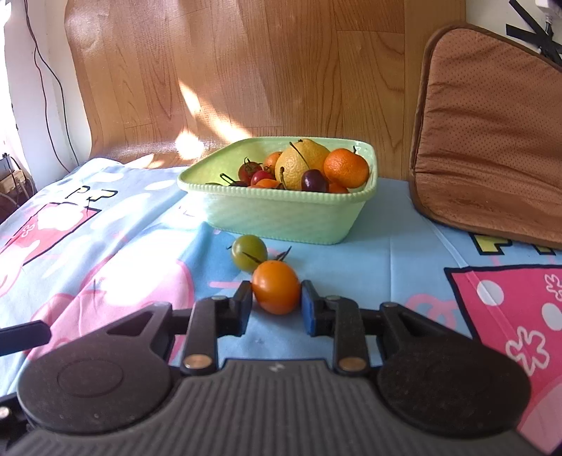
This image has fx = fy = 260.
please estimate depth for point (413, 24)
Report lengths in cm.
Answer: The camera is 22.2 centimeters from point (413, 24).
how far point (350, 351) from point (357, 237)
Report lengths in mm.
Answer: About 169 millimeters, straight-line.
